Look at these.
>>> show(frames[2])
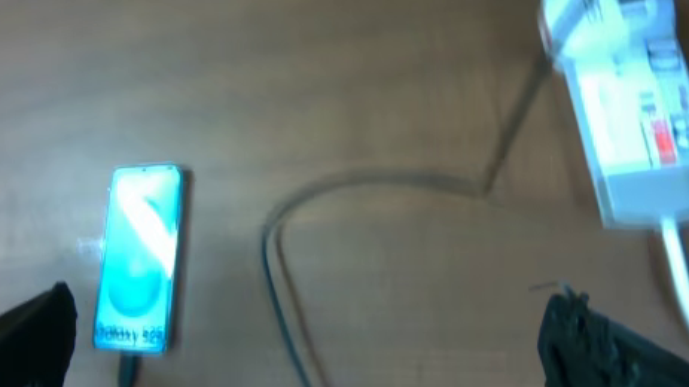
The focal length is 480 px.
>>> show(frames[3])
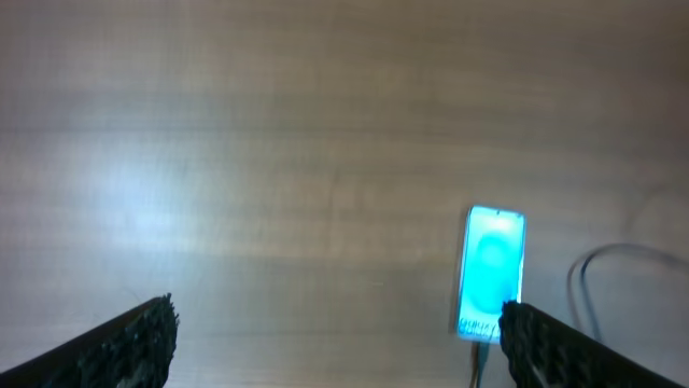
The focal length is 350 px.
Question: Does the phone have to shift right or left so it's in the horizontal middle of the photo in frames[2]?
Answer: right

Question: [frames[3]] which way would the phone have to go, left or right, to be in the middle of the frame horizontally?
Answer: left

